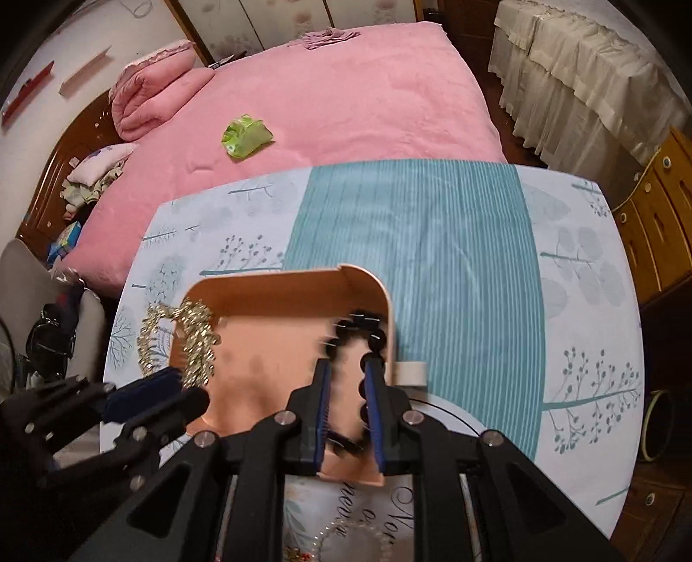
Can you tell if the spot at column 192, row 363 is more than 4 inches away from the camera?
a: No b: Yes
b
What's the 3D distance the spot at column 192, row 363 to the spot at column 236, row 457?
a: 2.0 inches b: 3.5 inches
b
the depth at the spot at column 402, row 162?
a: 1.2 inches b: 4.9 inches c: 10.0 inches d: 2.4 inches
c
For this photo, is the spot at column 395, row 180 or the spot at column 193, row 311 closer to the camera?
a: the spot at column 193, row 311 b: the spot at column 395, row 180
a
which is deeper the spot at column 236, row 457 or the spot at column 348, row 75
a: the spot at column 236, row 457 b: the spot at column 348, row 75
b
